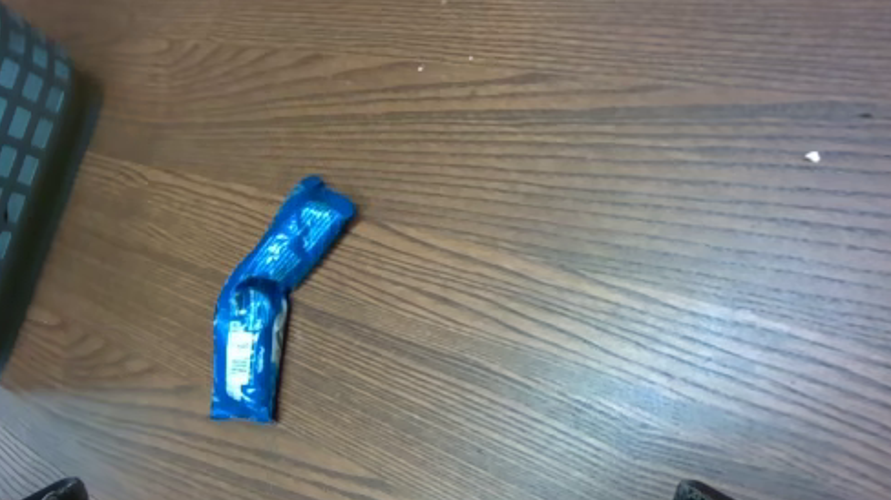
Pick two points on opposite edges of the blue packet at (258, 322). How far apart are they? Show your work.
Actual size ≈ 19.2 cm
Edges: (221, 419), (316, 178)
Size in the image = √((316 − 221)² + (419 − 178)²) = 259 px
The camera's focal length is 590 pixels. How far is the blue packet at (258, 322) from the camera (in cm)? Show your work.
Distance = focal length × actual size ÷ size in the image = 590 × 19.2 ÷ 259 = 43.7 cm
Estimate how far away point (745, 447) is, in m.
0.30
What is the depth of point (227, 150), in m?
0.50
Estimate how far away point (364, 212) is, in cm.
42.9
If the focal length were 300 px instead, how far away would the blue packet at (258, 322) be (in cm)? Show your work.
Distance = focal length × actual size ÷ size in the image = 300 × 19.2 ÷ 259 = 22.2 cm
